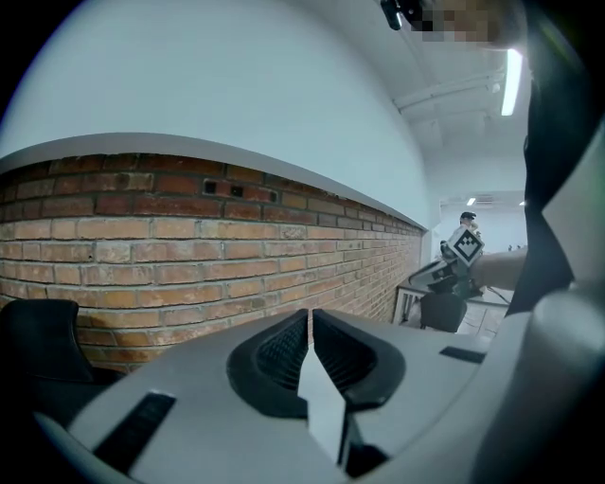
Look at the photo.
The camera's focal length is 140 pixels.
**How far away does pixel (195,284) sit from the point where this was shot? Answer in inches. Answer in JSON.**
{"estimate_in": 12.8}

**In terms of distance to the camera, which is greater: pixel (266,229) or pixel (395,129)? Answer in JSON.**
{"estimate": "pixel (395,129)"}

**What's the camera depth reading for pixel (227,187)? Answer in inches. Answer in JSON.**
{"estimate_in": 14.5}

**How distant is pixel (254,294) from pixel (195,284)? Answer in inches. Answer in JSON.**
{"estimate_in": 7.0}

